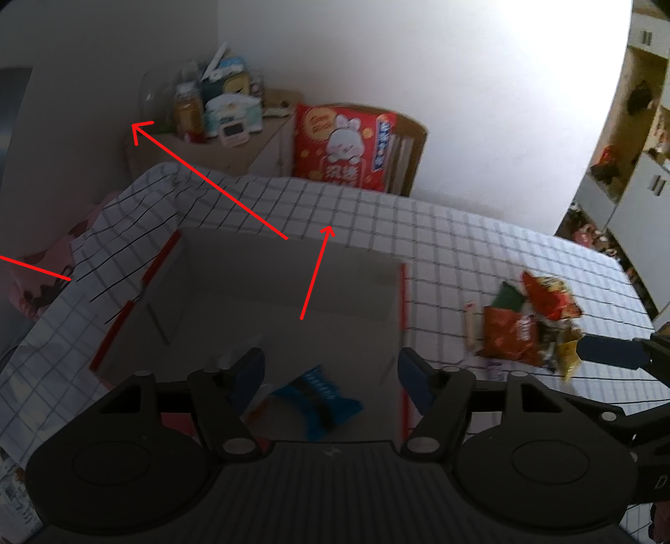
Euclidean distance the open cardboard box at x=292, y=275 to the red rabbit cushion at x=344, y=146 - 0.767 m
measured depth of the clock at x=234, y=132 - 0.676 m
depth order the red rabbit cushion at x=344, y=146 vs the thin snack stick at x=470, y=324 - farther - the red rabbit cushion
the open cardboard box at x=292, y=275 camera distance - 0.375 m
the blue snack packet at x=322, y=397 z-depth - 0.287 m
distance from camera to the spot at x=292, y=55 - 0.917 m
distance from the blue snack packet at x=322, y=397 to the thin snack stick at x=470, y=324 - 0.240 m
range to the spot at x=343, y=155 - 1.010 m
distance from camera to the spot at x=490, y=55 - 0.790 m
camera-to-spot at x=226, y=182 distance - 0.622 m
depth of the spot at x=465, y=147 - 1.067 m
